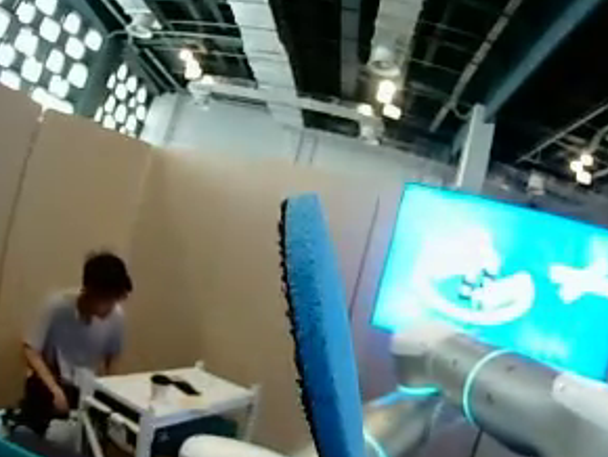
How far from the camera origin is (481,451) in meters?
1.880

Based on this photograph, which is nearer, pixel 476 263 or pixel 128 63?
pixel 476 263

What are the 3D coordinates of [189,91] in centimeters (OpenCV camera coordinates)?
(-208.9, -252.1, 762.1)

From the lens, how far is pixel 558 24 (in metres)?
3.433

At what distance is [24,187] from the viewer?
2.069 m

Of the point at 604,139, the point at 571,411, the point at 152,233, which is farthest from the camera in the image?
the point at 604,139

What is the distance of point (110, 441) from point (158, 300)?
1104 millimetres

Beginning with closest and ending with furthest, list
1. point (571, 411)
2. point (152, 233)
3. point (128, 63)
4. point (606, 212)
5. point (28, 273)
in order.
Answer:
point (571, 411) < point (28, 273) < point (152, 233) < point (606, 212) < point (128, 63)

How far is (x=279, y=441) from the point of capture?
2172 mm

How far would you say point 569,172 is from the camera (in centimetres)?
617.5

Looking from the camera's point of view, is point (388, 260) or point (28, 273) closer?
point (388, 260)

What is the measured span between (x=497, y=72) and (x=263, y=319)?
452.6 cm

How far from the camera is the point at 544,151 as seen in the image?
19.625 ft

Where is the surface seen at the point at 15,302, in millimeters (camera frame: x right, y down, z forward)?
(-1618, 333, 2070)

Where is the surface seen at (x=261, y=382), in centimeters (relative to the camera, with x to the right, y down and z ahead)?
(-24.3, 81.5, 226.7)

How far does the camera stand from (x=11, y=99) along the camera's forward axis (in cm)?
187.0

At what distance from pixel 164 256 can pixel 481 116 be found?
15.632 feet

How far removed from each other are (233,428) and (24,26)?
5.332 m

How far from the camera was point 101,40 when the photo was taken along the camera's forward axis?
5.840 meters

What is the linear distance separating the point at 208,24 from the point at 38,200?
15.313 feet

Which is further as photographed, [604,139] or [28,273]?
[604,139]

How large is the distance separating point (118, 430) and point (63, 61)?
18.339 feet

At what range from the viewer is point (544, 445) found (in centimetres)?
28.0
